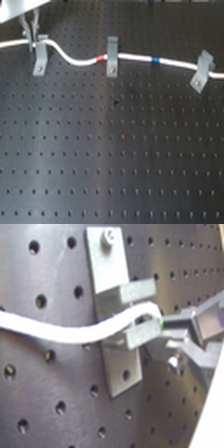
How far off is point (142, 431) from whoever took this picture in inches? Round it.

6

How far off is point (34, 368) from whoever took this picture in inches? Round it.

4

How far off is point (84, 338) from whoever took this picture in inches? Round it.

4

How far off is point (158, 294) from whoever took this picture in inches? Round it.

6

